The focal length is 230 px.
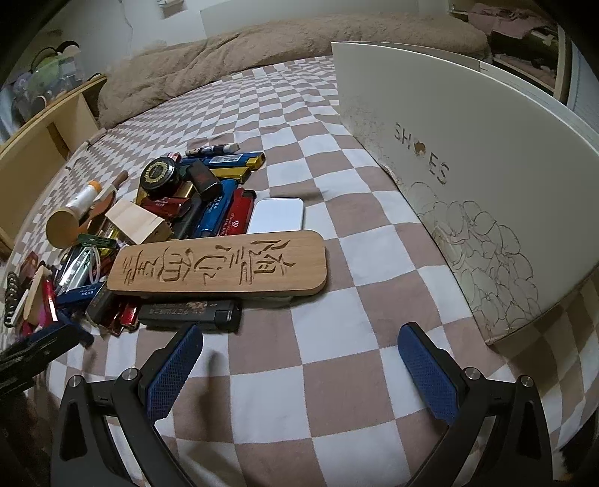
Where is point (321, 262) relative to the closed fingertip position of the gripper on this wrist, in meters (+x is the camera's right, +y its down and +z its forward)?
(0.010, -0.034, 0.003)

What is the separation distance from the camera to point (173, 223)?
0.614 feet

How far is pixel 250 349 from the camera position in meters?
0.117

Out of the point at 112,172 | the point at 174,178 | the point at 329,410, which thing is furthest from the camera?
the point at 112,172

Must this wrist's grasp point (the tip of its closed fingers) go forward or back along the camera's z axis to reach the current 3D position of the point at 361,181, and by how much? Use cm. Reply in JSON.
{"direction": "forward", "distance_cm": 5.2}

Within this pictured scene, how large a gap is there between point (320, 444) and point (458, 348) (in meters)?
0.084

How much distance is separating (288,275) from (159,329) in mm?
98

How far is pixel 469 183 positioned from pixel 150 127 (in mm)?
717

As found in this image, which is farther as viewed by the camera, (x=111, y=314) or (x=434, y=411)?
(x=111, y=314)

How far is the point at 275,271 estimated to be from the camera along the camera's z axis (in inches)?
5.16

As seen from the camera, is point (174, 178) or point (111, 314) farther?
point (174, 178)

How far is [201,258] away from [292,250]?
5.9cm

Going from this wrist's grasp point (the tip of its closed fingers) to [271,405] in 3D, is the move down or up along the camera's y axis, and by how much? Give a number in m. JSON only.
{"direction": "down", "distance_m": 0.035}

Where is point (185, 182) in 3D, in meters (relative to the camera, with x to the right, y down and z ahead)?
(-0.132, -0.086, 0.231)

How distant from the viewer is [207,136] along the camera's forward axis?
287 mm

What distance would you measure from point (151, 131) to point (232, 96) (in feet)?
0.760

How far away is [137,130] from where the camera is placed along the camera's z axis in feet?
1.615

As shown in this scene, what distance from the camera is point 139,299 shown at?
0.143 m

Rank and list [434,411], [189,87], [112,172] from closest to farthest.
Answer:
[434,411] < [112,172] < [189,87]

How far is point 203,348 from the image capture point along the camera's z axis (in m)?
0.120

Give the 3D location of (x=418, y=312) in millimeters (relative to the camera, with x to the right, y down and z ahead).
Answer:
(63, 29, 111)

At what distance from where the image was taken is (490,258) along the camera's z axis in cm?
8.6

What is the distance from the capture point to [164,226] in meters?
0.172

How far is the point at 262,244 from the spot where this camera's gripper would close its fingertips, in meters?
0.054

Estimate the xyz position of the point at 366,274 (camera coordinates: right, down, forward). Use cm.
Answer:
(3.8, 0.9, 13.1)

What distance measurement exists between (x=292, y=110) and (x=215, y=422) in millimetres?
381

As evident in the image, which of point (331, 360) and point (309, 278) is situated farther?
point (309, 278)
